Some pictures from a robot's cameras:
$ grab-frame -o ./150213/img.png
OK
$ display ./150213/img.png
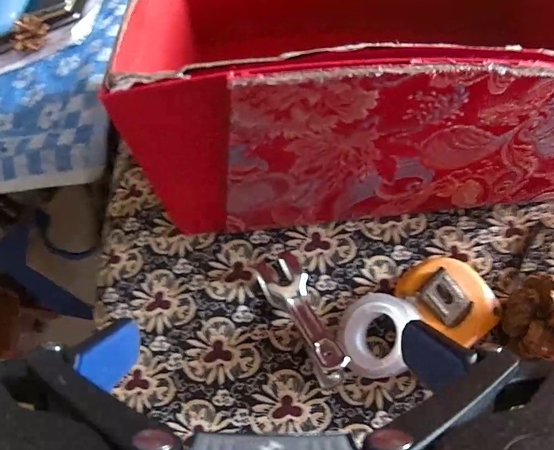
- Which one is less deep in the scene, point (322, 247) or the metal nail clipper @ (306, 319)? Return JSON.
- {"value": "metal nail clipper @ (306, 319)"}
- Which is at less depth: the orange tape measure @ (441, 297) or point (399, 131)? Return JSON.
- {"value": "point (399, 131)"}
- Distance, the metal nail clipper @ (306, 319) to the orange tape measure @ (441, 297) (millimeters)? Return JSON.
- {"value_mm": 72}
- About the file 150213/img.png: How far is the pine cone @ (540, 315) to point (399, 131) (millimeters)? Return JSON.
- {"value_mm": 121}
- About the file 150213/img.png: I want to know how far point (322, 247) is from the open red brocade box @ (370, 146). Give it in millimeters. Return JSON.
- {"value_mm": 79}
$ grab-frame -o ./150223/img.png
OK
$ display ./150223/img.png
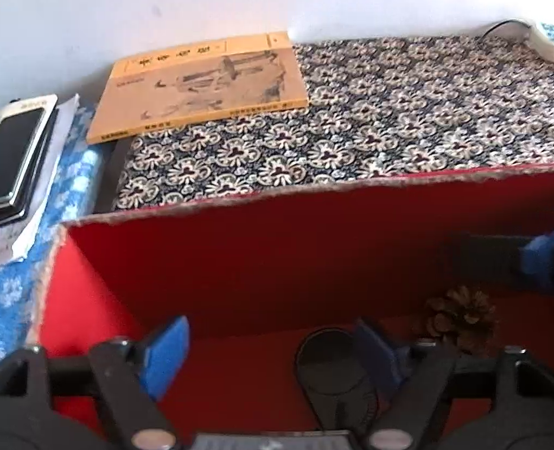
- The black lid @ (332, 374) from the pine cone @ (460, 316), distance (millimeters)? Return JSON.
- {"value_mm": 80}
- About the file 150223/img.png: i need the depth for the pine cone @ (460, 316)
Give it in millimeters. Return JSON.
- {"value_mm": 210}
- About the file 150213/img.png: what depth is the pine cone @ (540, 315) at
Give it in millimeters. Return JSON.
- {"value_mm": 172}
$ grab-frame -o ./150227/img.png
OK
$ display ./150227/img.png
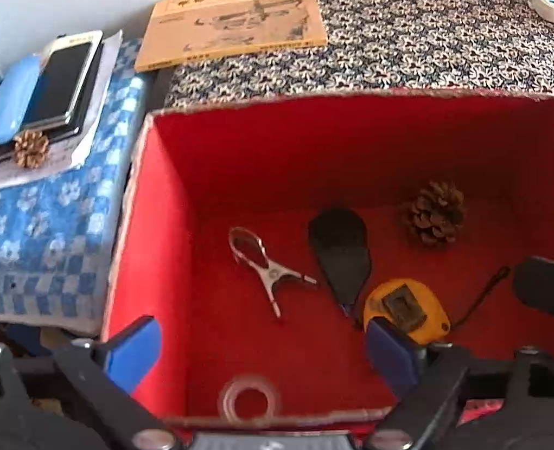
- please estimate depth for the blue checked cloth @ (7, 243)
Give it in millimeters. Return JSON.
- {"value_mm": 370}
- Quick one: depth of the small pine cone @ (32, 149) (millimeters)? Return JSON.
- {"value_mm": 404}
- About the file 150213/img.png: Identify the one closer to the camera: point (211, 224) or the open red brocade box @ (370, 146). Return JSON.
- {"value": "open red brocade box @ (370, 146)"}
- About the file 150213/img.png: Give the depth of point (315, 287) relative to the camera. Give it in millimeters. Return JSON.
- {"value_mm": 224}
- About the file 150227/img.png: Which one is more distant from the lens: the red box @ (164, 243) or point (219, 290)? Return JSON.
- {"value": "point (219, 290)"}
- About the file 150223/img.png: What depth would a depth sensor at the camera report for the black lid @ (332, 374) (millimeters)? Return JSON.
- {"value_mm": 218}
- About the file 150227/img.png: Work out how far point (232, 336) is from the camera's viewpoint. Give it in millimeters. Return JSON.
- {"value_mm": 283}
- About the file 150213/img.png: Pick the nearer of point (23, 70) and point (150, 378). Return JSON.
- {"value": "point (150, 378)"}
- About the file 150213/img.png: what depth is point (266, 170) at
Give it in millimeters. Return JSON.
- {"value_mm": 186}
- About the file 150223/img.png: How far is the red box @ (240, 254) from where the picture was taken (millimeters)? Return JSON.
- {"value_mm": 187}
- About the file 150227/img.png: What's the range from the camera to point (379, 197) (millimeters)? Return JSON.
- {"value_mm": 314}
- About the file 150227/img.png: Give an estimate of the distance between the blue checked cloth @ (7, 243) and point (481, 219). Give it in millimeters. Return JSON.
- {"value_mm": 471}
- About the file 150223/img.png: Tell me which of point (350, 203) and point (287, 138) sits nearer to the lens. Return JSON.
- {"value": "point (350, 203)"}
